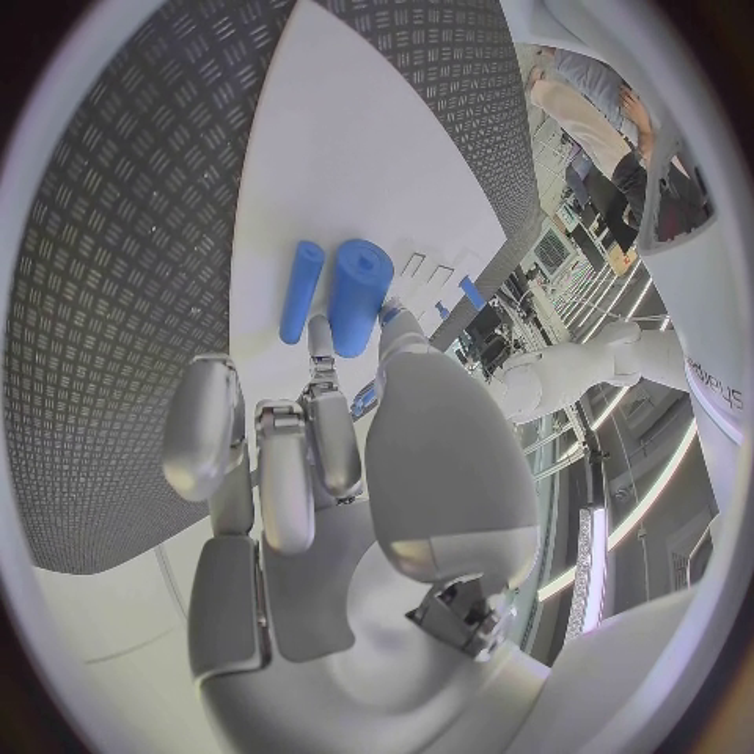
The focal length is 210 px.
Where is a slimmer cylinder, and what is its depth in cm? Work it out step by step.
Position in the image: (300, 292)
Opposite edges: (291, 342), (312, 243)
Size in the image = √((312 − 291)² + (342 − 243)²) = 101 px
Physical size ≈ 4.7 cm
Depth = focal length × physical size / size in the image = 210 × 4.7 / 101 = 9.8 cm
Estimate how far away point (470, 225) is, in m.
0.184
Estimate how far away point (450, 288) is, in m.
0.268
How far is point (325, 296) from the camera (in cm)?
13.6
